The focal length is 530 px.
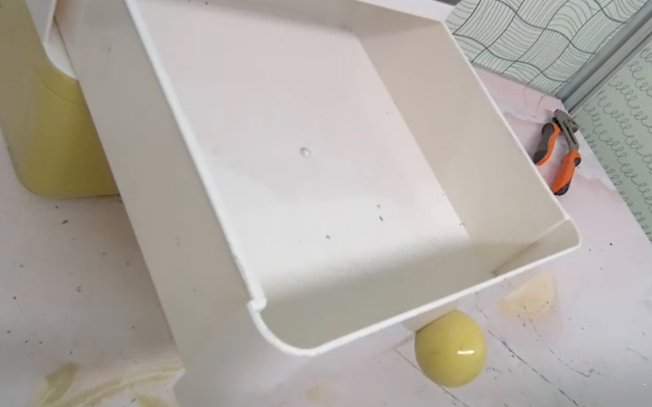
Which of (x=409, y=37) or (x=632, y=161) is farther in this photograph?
(x=632, y=161)

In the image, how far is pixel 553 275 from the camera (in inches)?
19.31

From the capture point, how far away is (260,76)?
27.8 cm

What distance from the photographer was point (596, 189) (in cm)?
67.4

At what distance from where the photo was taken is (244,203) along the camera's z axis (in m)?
0.227

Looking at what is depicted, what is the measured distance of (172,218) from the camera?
16.5 cm

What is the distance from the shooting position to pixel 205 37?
0.885 feet

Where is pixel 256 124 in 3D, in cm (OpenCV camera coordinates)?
(-3.2, -3.4, 25.7)

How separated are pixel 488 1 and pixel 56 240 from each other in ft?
1.906

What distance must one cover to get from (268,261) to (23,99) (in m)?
0.130

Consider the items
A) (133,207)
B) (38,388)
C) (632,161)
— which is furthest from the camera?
(632,161)

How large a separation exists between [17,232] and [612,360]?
1.520ft

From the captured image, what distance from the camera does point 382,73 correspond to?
345mm

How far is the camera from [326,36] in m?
0.335

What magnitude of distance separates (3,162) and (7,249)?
0.047m

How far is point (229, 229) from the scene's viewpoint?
145mm

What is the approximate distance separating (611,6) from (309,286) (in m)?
0.723

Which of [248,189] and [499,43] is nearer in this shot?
[248,189]

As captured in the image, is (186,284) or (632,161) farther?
(632,161)

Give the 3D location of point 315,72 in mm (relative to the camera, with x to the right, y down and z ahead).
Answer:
(-5, -68, 308)

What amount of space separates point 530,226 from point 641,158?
2.025 feet

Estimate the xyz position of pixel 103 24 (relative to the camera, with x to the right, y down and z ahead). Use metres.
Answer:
(-0.074, -0.056, 0.192)

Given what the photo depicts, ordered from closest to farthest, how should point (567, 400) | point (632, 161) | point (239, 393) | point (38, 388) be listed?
point (239, 393)
point (38, 388)
point (567, 400)
point (632, 161)
